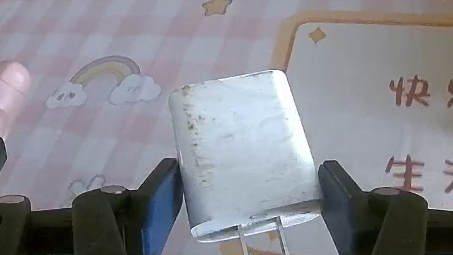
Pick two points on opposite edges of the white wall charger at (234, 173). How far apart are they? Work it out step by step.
Physical size ≈ 3.9 cm
Endpoints: (183, 183), (313, 160)
Apparent size = √((313 − 183)² + (183 − 160)²) = 132 px
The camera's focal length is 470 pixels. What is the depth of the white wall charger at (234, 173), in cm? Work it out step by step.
Depth = focal length × physical size ÷ apparent size = 470 × 3.9 ÷ 132 = 13.9 cm
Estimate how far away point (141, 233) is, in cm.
9.5
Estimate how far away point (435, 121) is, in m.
0.283
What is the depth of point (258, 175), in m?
0.132
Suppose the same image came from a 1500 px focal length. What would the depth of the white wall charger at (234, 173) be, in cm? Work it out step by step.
Depth = focal length × physical size ÷ apparent size = 1500 × 3.9 ÷ 132 = 44.3 cm
